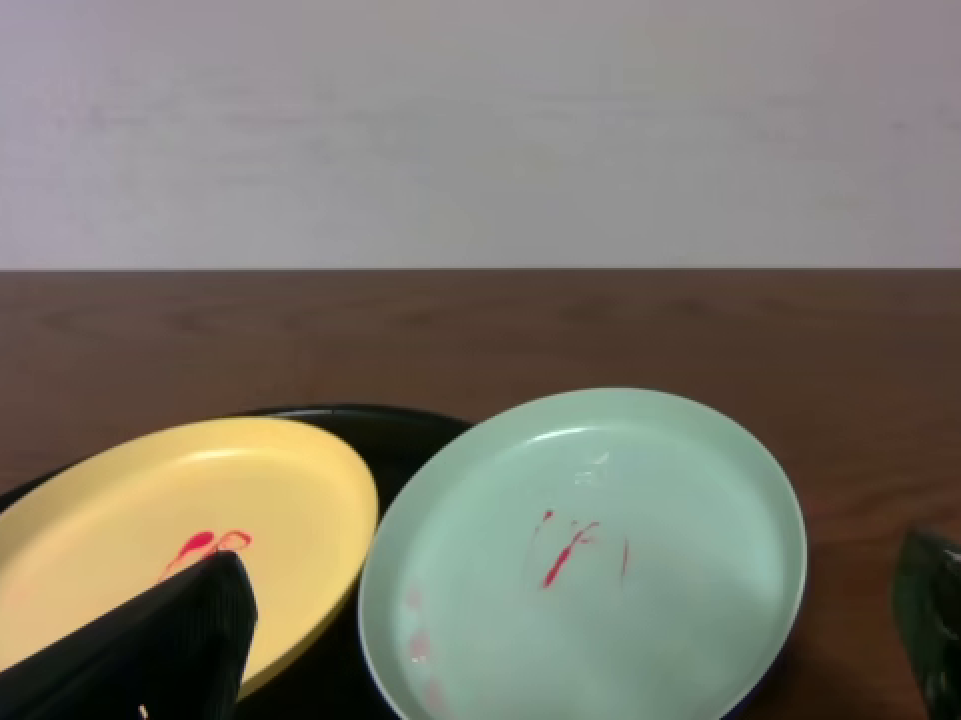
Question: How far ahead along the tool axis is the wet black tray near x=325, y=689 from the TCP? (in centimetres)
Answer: 10.3 centimetres

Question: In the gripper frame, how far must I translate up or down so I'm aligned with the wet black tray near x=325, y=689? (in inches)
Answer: 6.0 inches down

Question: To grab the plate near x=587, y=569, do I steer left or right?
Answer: right

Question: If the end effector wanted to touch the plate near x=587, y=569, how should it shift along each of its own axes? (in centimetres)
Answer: 1.4 centimetres to the right, 12.6 centimetres down, 14.3 centimetres forward

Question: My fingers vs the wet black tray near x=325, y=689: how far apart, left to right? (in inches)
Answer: 3.5 inches to the left

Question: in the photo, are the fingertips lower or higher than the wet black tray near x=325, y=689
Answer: higher

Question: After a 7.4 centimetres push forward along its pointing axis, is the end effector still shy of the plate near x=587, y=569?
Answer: yes

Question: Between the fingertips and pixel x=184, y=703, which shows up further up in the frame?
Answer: the fingertips

